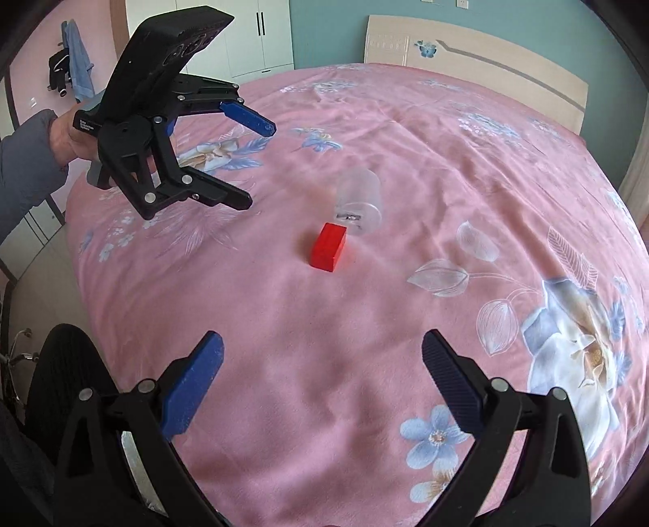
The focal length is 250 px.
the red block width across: 23mm
